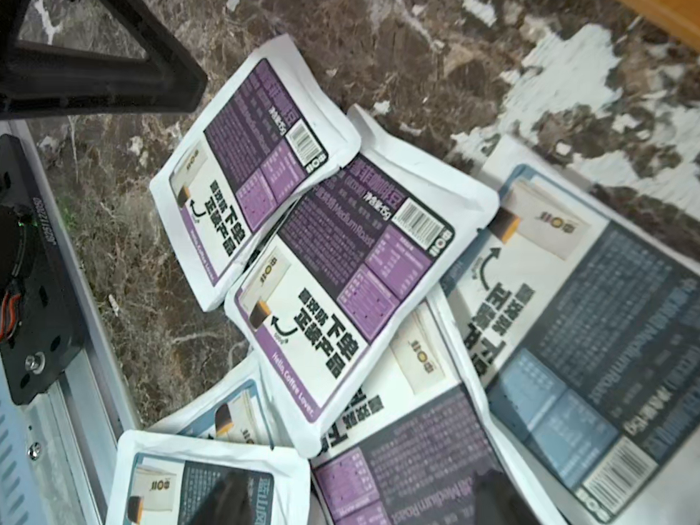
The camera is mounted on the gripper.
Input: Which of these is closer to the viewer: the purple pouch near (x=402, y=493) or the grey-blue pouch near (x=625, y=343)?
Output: The grey-blue pouch.
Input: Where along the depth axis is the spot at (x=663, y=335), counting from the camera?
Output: 0.156 metres or so.
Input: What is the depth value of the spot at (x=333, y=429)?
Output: Estimated at 0.208 metres.
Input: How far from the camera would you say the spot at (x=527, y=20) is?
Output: That's 0.202 metres.
